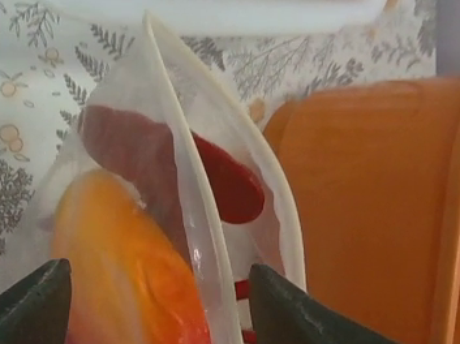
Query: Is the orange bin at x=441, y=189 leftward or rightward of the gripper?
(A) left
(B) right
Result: B
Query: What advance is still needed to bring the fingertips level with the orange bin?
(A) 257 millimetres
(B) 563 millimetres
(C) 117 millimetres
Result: C
